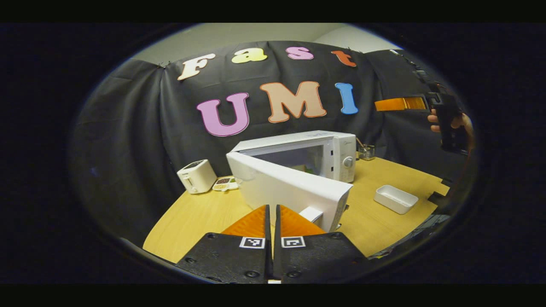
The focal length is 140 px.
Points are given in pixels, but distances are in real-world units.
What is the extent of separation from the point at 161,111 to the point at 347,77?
1244 mm

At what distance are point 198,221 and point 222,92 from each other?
27.57 inches

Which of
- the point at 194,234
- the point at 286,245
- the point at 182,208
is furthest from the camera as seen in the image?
the point at 182,208

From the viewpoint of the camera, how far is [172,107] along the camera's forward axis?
615 mm

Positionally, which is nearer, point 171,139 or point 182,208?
point 182,208

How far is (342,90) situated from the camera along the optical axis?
691mm

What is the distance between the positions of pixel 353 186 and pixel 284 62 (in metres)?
0.802

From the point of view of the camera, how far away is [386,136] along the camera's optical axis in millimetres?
799

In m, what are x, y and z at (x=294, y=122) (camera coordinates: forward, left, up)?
(0.729, -0.124, 0.212)

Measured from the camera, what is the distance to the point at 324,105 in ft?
2.361

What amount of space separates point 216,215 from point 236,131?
1.632ft

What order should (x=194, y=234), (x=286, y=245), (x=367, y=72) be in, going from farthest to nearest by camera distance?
1. (x=367, y=72)
2. (x=194, y=234)
3. (x=286, y=245)

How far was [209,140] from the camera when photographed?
0.711 m

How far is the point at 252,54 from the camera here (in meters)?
0.584

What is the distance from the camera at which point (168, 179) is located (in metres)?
0.684

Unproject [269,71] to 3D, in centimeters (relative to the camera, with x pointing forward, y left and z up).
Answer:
(62.8, 1.8, 53.8)

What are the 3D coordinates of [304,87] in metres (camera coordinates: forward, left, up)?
(0.670, -0.183, 0.447)

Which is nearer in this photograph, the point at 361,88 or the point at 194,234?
the point at 194,234

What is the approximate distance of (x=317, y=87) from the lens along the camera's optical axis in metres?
0.677

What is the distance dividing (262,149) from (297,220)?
301mm

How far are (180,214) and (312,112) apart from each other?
2.815ft

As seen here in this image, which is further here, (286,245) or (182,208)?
(182,208)

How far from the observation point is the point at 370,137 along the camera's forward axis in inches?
31.79
